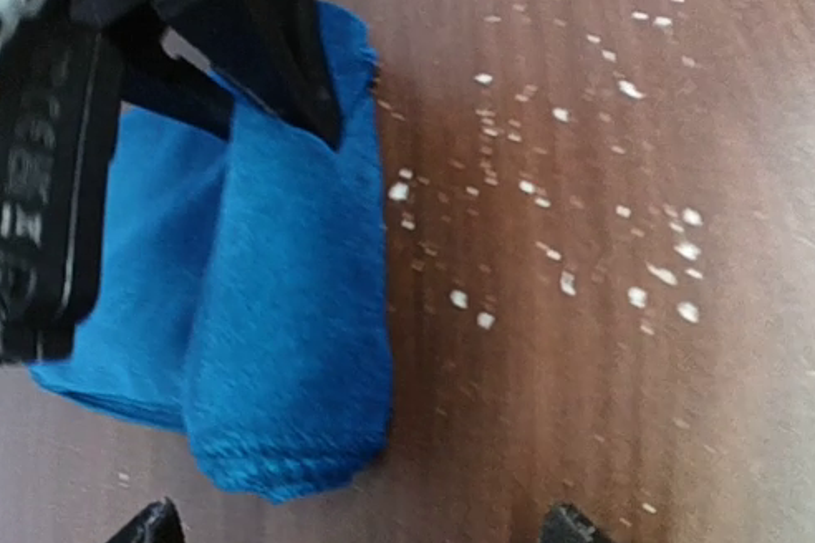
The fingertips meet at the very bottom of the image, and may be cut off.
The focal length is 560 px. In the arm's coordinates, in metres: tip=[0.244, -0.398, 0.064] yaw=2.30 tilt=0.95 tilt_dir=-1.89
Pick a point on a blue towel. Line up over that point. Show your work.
Blue towel: at (234, 333)
Spot straight below the gripper: (472, 511)
Gap right in the picture: about -0.035 m
Gap up in the picture: about 0.042 m
Picture right, in the arm's axes = (cos(yaw), sin(yaw)) = (cos(2.30), sin(2.30)) = (-0.666, 0.746)
Picture up, in the arm's axes = (-sin(yaw), cos(yaw)) = (-0.746, -0.666)
Move = gap right * picture right + gap up * picture up = -0.035 * (-0.666, 0.746) + 0.042 * (-0.746, -0.666) = (-0.008, -0.054) m
Target = tip + move = (0.244, -0.398) + (-0.008, -0.054) = (0.236, -0.452) m
Distance to move = sqrt((-0.008)^2 + (-0.054)^2) = 0.055 m
Lined up to begin with (within 0.02 m)? 0.055 >= 0.02, so no
